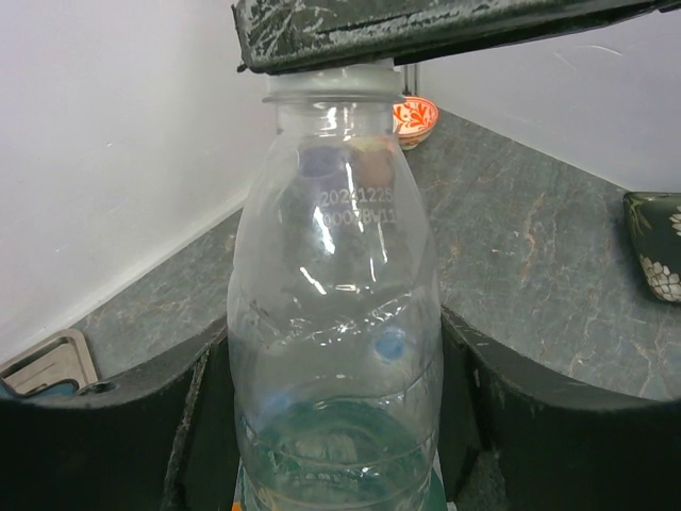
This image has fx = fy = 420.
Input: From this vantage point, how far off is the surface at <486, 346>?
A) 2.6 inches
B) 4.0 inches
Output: B
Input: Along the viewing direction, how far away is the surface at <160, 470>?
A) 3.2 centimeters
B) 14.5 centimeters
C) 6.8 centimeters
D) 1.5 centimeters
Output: C
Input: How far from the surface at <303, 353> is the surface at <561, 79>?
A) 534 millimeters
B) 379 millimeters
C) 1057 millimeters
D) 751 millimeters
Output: D
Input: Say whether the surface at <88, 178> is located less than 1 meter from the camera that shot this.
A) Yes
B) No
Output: A
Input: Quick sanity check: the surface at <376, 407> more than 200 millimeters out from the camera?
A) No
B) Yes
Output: A
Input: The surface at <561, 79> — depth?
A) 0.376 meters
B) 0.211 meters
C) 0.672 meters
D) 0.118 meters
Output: C
